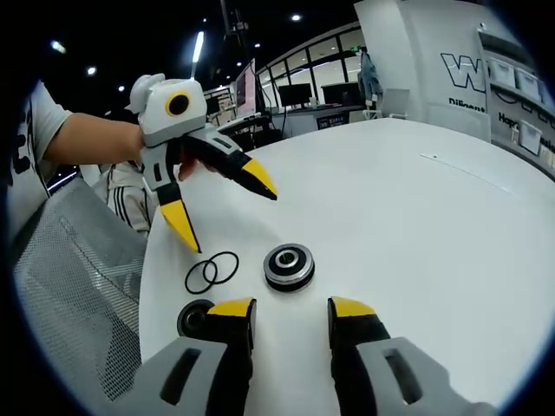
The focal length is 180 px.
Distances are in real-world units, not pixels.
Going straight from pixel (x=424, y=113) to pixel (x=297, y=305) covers 237.4 cm.
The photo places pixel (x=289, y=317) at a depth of 12.3 cm.
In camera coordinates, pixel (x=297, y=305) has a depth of 13.1 cm.
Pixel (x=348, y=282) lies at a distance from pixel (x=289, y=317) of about 5.5 cm.
